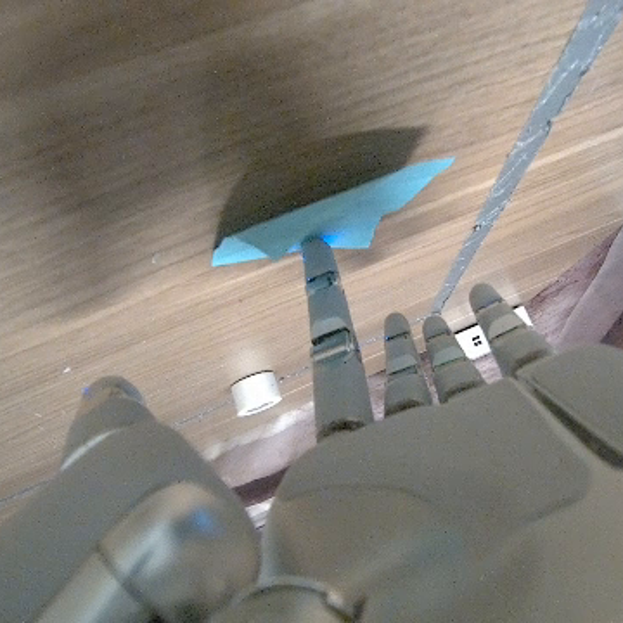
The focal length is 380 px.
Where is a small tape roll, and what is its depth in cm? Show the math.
Location: (258, 397)
Edge pixels: (233, 400), (278, 386)
Size in pixels = √((278 − 233)² + (400 − 386)²) = 47 px
Physical size ≈ 4.0 cm
Distance = focal length × physical size ÷ size in pixels = 380 × 4.0 ÷ 47 = 32.3 cm
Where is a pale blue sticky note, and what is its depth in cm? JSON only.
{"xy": [341, 217], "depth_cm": 16.1}
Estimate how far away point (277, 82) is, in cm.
9.8
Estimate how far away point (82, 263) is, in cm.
12.8
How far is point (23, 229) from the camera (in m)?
0.107
